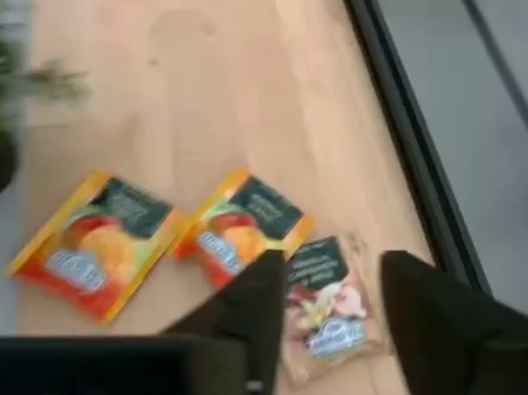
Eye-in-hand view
Operator: Does the hand's line of travel pass the black frame rail located at <412, 132> at a distance of 3 centimeters or less? Write 1 for yes and 0 for no.
Robot: 0
